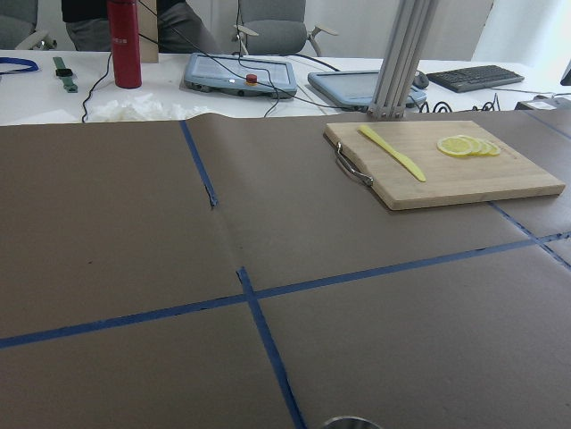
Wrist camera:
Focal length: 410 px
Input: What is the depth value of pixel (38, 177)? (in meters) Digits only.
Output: 0.517
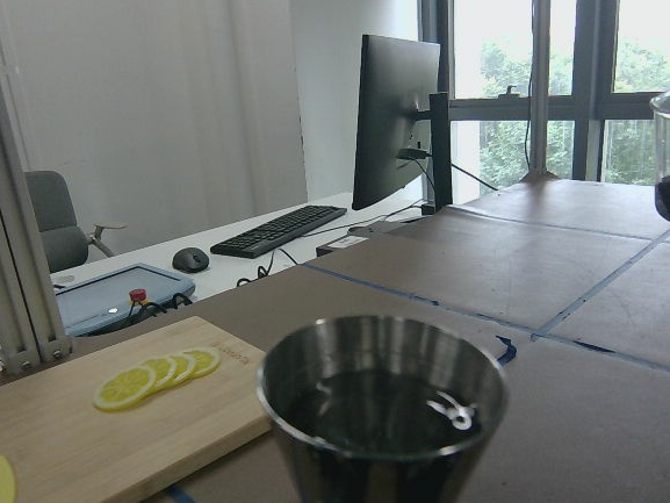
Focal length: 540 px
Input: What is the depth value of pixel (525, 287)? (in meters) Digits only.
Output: 0.714
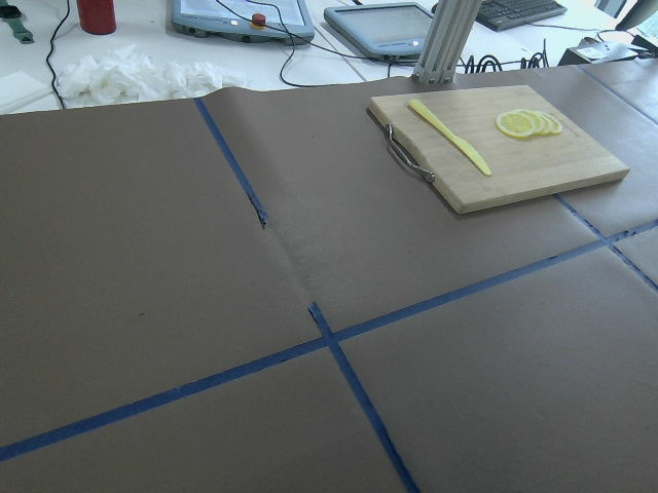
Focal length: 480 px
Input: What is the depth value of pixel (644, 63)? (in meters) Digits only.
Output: 1.092
